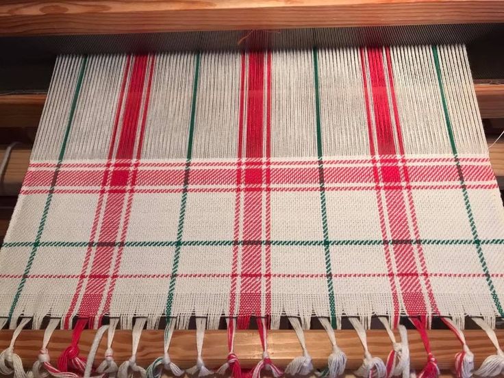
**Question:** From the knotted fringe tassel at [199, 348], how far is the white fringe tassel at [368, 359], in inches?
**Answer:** approx. 5.5 in

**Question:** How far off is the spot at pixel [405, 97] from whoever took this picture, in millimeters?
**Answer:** approx. 712 mm

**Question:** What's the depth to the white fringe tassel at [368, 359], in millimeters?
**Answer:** approx. 557 mm

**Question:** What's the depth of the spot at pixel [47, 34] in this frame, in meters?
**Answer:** approx. 0.724 m

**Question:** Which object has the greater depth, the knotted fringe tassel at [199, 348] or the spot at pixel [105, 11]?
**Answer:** the spot at pixel [105, 11]

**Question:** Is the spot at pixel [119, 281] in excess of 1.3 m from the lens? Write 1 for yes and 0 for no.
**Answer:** 0

